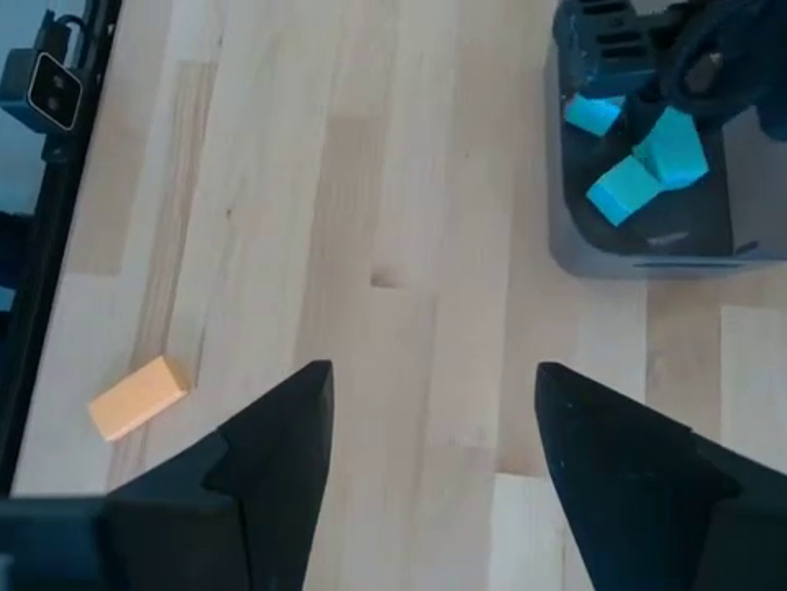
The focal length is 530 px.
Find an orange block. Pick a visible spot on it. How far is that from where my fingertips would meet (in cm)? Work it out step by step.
Where the fingertips would meet: pixel (433, 383), depth ≈ 10.9 cm
Orange block: pixel (154, 386), depth ≈ 36.2 cm
Ahead = object depth − fingertip depth = 36.2 − 10.9 = 25.3 cm
Right of the fingertips ≈ -16.6 cm
Down from the fingertips ≈ 4.6 cm
Straight-line distance = √(ahead² + right² + down²) = √(25.3² + (-16.6)² + 4.6²) = 30.6 cm
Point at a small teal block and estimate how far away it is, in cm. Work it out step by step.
Pixel: (628, 187)
Edges: (608, 172), (639, 207)
Span in the image = √((639 − 608)² + (207 − 172)²) = 47 px
Actual span ≈ 3.0 cm
Depth = focal length × actual span / span in the image = 530 × 3.0 / 47 = 33.8 cm
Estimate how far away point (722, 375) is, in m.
0.348
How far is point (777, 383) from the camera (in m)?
0.345
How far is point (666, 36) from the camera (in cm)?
25.5
